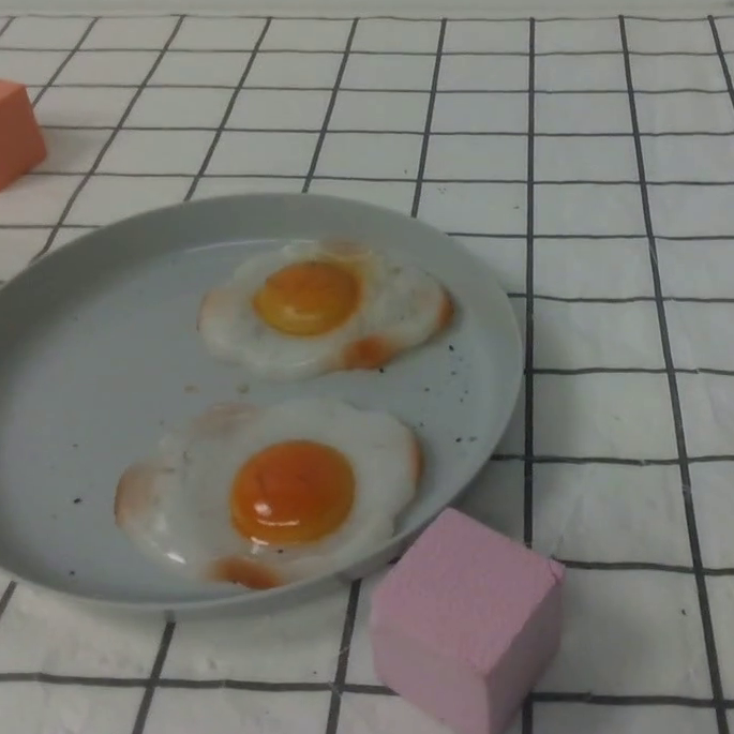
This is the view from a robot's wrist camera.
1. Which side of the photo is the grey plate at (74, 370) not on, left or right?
Right.
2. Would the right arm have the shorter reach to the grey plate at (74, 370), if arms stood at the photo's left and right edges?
No.
